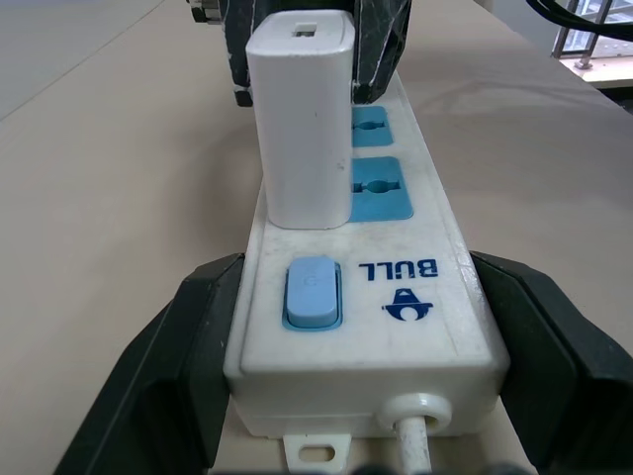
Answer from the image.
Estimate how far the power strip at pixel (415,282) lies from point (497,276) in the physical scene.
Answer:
1.7 cm
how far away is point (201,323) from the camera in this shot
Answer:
6.8 cm
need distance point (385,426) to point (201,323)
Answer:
4.6 cm
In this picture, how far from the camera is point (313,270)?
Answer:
8.8 cm
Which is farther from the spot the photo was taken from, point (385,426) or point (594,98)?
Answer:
point (594,98)
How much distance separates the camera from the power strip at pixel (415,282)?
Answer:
8.8 cm
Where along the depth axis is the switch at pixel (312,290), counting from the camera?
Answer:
8.4 cm
